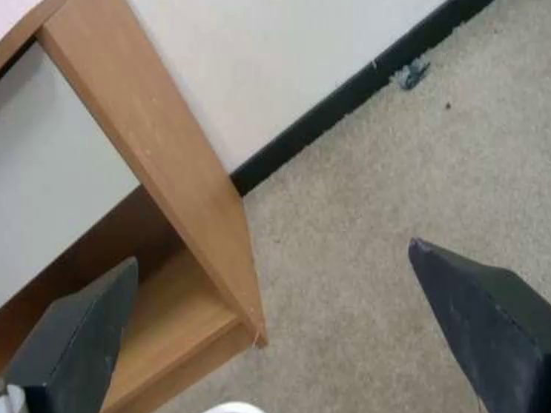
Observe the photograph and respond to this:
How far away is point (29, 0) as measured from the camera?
0.59 meters

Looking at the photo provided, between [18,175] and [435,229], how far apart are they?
0.56 meters

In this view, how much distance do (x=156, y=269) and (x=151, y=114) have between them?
306 millimetres

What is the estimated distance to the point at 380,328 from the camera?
507 mm

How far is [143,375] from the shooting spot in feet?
1.92

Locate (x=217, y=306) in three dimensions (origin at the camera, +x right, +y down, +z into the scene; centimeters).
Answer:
(-9.7, 12.5, 59.1)

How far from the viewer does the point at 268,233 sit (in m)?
0.73

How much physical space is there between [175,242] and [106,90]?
1.261 feet

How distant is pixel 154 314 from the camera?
0.65 metres

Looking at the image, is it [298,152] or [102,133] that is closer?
[102,133]

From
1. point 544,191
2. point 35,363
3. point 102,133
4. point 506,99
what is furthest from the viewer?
point 506,99

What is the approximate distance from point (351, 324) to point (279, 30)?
1.469ft

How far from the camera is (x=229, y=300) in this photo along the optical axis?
540 millimetres

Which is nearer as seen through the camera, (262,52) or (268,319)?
(268,319)

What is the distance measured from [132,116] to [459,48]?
0.66 metres

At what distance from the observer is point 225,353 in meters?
0.60

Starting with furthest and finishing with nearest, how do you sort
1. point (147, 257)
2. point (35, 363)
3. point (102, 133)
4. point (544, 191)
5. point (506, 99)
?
point (147, 257), point (506, 99), point (544, 191), point (102, 133), point (35, 363)

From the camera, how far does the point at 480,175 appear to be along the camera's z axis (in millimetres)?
584

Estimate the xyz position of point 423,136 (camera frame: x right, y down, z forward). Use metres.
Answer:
(0.268, -0.095, 0.686)

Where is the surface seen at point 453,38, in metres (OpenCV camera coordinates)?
(0.375, -0.268, 0.806)

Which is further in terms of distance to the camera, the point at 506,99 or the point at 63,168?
the point at 506,99

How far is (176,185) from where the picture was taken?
498mm

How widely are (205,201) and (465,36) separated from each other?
603mm
